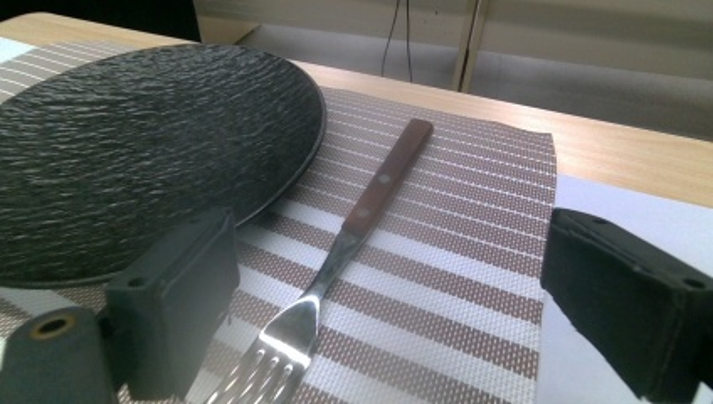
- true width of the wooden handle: 15 millimeters
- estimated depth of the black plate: 224 millimeters
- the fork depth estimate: 133 millimeters
